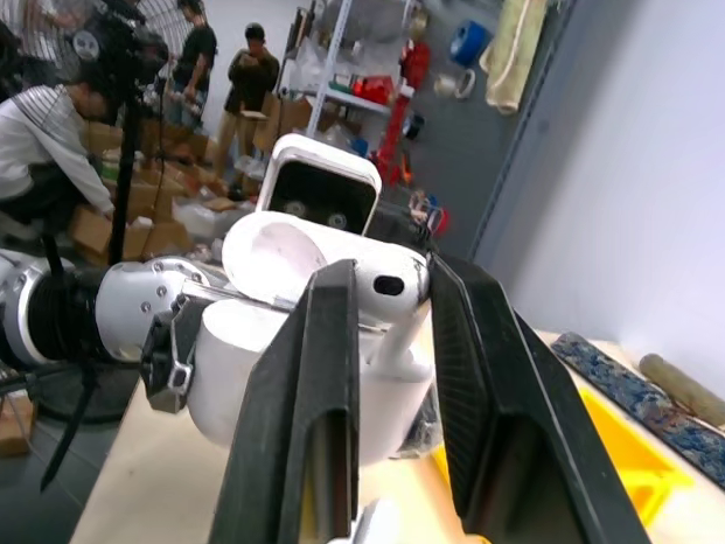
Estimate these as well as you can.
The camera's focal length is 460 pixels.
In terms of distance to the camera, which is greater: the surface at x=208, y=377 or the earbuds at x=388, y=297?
surface at x=208, y=377

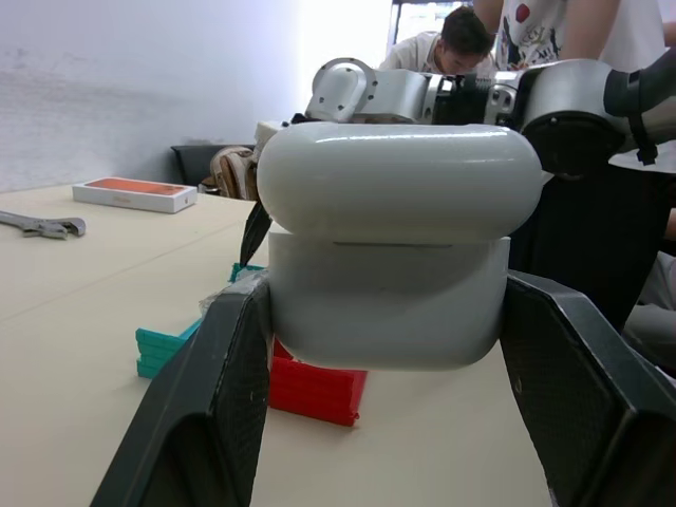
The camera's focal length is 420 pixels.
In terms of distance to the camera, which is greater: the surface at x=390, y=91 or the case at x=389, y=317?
surface at x=390, y=91

